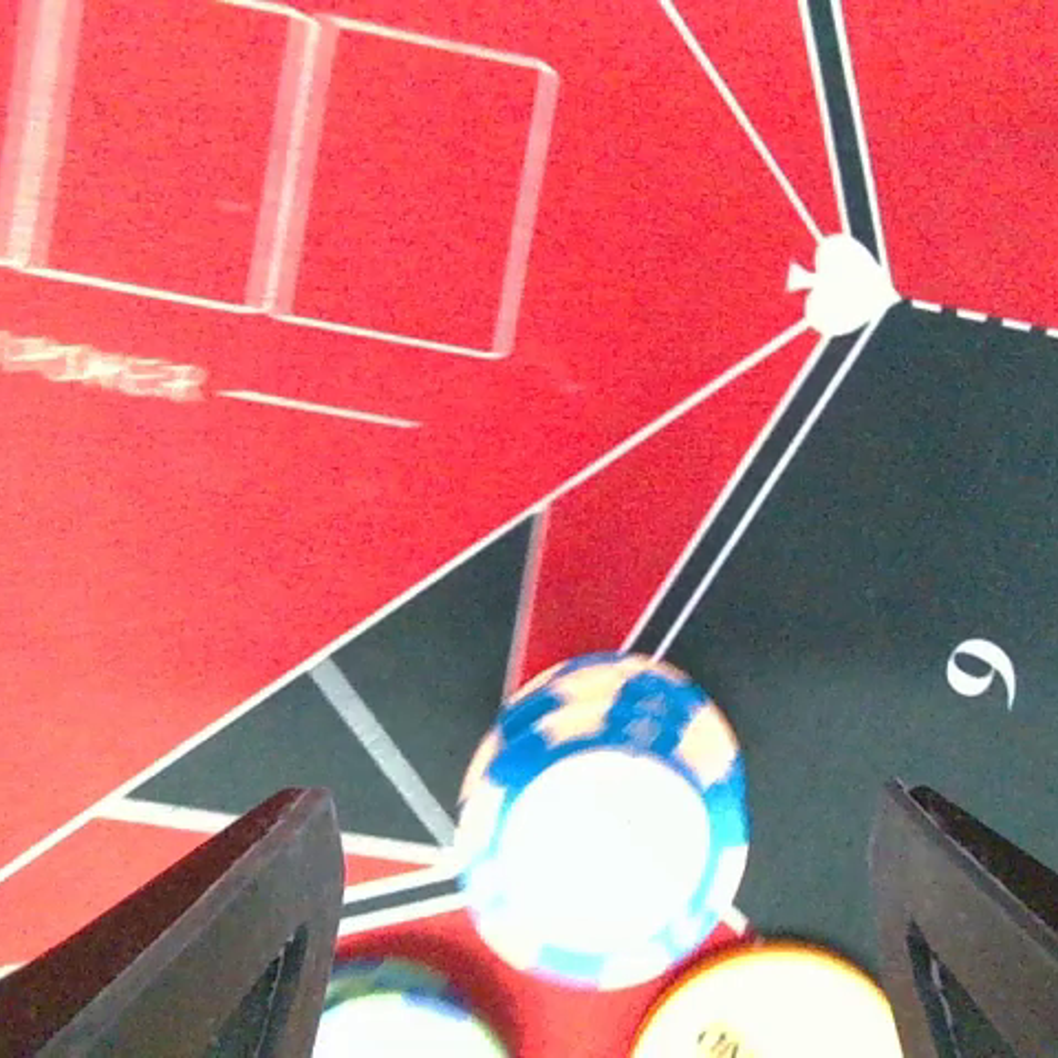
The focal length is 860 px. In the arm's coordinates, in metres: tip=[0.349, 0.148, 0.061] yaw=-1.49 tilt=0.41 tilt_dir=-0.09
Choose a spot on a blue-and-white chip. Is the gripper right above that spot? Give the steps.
Blue-and-white chip: pixel (607, 816)
Where the gripper would land: (591, 774)
Error right in the image ≈ 0.003 m
Error up in the image ≈ -0.006 m
Image right, in the arm's axes = (cos(yaw), sin(yaw)) = (cos(-1.49), sin(-1.49)) = (0.081, -0.997)
Image up, in the arm's axes = (-sin(yaw), cos(yaw)) = (0.997, 0.081)
Move = error right × image right + error up × image up = 0.003 × (0.081, -0.997) + (-0.006) × (0.997, 0.081) = (-0.006, -0.003) m
Goal = tip + move = (0.349, 0.148) + (-0.006, -0.003) = (0.343, 0.145) m
Distance to move = √((-0.006)² + (-0.003)²) = 0.007 m
Lined up (within 0.02 m)? 0.007 < 0.02, so yes
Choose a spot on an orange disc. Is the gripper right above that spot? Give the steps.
Orange disc: pixel (772, 1006)
Where the gripper would land: (591, 774)
Error right in the image ≈ 0.031 m
Error up in the image ≈ -0.045 m
Image right, in the arm's axes = (cos(yaw), sin(yaw)) = (cos(-1.49), sin(-1.49)) = (0.081, -0.997)
Image up, in the arm's axes = (-sin(yaw), cos(yaw)) = (0.997, 0.081)
Move = error right × image right + error up × image up = 0.031 × (0.081, -0.997) + (-0.045) × (0.997, 0.081) = (-0.042, -0.035) m
Goal = tip + move = (0.349, 0.148) + (-0.042, -0.035) = (0.307, 0.113) m
Distance to move = √((-0.042)² + (-0.035)²) = 0.055 m
Lined up (within 0.02 m)? 0.055 ≥ 0.02, so no
